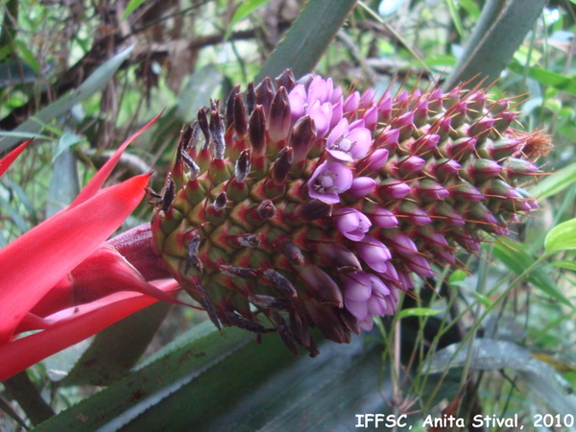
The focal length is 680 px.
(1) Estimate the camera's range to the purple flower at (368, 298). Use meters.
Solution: roughly 0.202 meters
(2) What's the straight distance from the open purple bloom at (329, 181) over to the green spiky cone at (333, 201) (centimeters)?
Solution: roughly 0.6 centimeters
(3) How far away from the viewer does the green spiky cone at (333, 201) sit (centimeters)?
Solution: roughly 19.3 centimeters
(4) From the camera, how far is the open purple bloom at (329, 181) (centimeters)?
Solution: roughly 19.5 centimeters
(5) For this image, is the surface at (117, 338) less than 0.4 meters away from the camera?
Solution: yes
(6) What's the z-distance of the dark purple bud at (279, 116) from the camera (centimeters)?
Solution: roughly 20.4 centimeters
